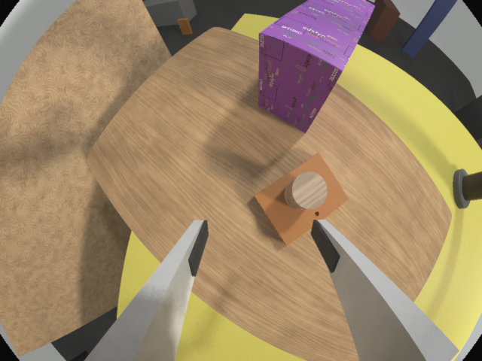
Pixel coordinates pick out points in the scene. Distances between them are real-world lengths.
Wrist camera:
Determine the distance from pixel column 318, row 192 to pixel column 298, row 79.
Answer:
10.7 centimetres
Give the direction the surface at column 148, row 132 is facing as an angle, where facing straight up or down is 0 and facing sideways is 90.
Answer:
0 deg
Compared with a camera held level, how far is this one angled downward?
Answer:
80 deg
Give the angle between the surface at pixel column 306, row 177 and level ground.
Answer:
0 deg
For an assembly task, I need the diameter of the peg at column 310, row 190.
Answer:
3.4 centimetres
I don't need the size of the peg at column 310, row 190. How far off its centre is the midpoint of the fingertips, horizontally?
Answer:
5.4 centimetres
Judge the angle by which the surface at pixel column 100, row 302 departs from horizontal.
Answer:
90 deg
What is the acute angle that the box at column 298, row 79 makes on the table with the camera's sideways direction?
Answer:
55 deg
